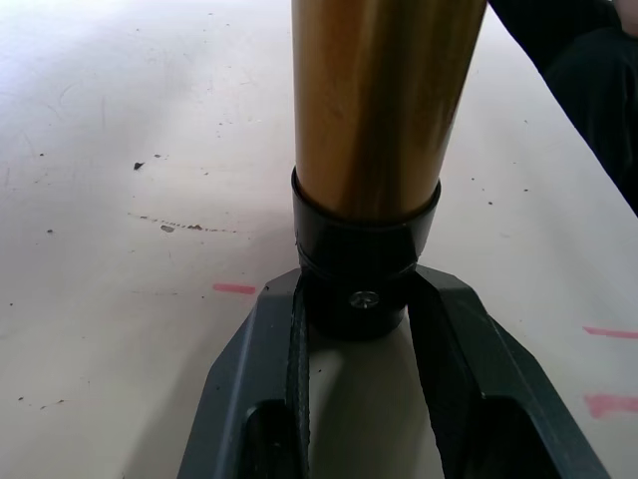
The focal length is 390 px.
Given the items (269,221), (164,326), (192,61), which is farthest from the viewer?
(192,61)

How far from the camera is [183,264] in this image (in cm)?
11.3

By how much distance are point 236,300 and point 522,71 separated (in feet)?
0.691

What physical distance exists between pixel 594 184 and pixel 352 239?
134 millimetres

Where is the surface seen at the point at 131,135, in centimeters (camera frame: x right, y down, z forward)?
(-7.4, -4.1, 15.5)

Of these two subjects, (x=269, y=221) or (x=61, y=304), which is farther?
(x=269, y=221)

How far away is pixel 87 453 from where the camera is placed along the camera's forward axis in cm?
7.9

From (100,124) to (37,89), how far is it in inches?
1.68

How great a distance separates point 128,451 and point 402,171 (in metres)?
0.077

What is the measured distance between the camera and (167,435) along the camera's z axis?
3.22 inches

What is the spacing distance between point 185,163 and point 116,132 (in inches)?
1.47

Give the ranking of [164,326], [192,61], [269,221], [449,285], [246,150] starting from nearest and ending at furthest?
[449,285]
[164,326]
[269,221]
[246,150]
[192,61]

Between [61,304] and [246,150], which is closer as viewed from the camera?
[61,304]

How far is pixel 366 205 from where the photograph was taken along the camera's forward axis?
66 mm

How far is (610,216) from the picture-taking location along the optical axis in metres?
0.141

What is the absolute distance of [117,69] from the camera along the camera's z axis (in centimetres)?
19.0

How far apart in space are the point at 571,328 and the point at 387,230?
75 millimetres

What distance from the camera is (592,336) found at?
0.106 m

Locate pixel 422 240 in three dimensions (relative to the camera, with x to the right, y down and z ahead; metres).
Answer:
(0.020, 0.001, 0.077)

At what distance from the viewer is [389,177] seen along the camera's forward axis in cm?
6.3

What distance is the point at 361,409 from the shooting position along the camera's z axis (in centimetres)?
8.8

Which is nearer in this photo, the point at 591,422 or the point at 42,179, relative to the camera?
the point at 591,422

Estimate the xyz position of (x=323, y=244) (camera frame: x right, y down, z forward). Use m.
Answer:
(0.001, 0.001, 0.074)
